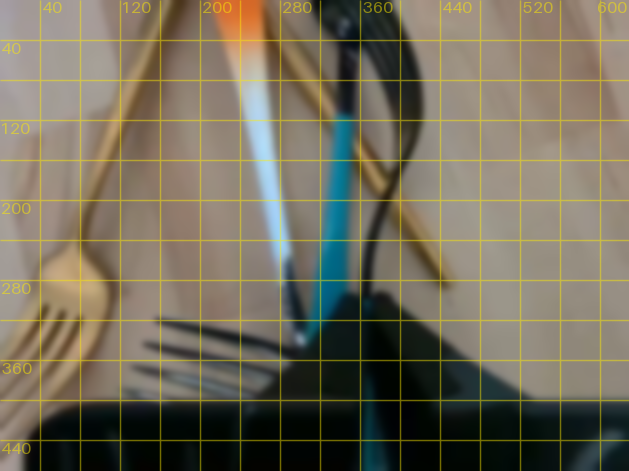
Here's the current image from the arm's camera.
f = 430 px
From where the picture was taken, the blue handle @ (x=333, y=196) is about 121 millimetres away.
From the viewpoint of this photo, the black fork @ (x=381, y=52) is 126 millimetres away.
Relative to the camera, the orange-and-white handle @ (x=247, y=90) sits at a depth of 125 millimetres.
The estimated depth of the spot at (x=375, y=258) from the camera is 123 millimetres.
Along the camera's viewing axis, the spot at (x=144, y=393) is 126 millimetres out.
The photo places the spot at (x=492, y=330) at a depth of 116 millimetres.
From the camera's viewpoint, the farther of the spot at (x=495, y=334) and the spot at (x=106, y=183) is the spot at (x=106, y=183).
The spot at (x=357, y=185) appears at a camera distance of 126 millimetres.
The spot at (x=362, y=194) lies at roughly 126 millimetres from the camera.
